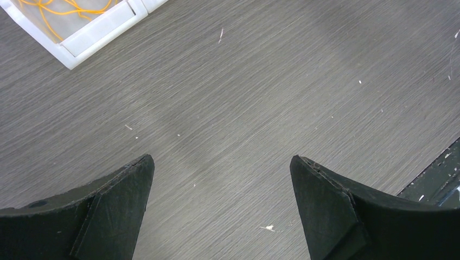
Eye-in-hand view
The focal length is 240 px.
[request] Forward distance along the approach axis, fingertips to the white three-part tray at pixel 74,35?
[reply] About 17.5 cm.
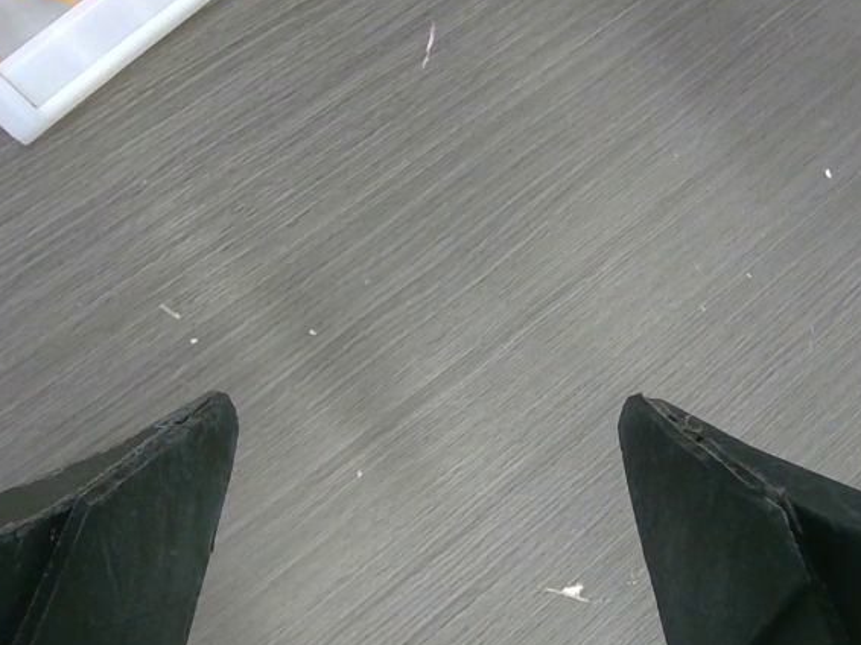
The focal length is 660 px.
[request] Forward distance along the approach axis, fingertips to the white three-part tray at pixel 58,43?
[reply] About 18.2 cm.
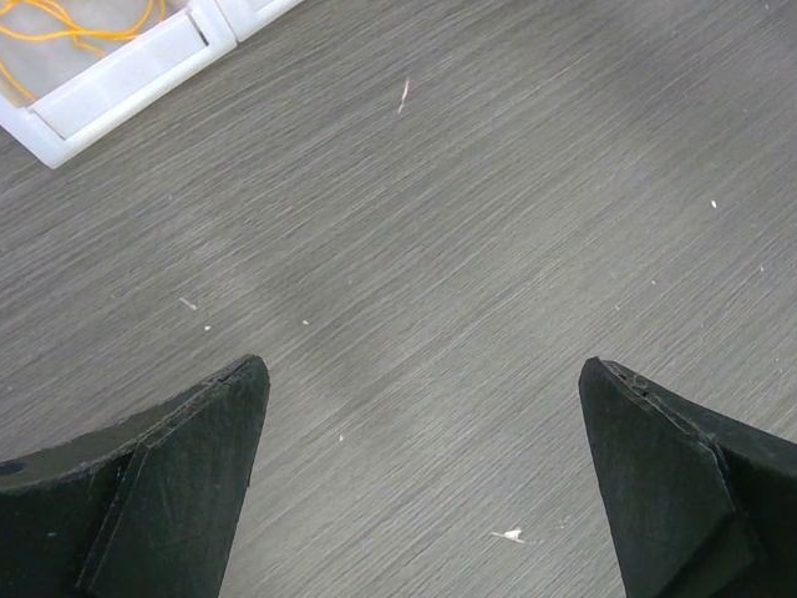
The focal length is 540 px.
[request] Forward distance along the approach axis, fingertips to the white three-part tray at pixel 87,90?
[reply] About 17.3 cm.
